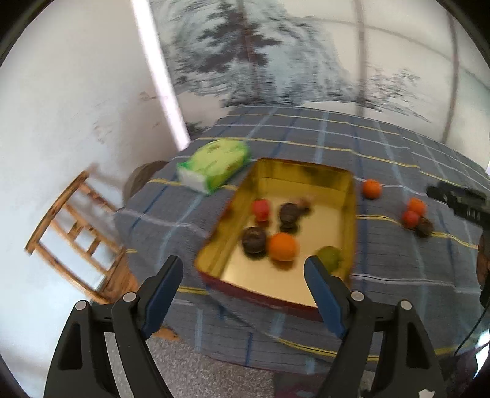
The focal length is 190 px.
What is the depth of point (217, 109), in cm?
90.9
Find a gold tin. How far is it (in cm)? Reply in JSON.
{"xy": [269, 302], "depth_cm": 17.9}
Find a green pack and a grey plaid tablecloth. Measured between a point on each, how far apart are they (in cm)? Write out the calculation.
Green pack: pixel (213, 165), depth ≈ 34.7 cm
Grey plaid tablecloth: pixel (383, 245), depth ≈ 22.6 cm
Gap in the image plane ≈ 30.2 cm
Depth gap = 34.7 - 22.6 = 12.1 cm
Straight-line distance = √(gap in the image plane² + depth gap²) = √(30.2² + 12.1²) = 32.5 cm
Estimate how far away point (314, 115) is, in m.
0.599
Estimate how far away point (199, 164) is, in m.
0.338
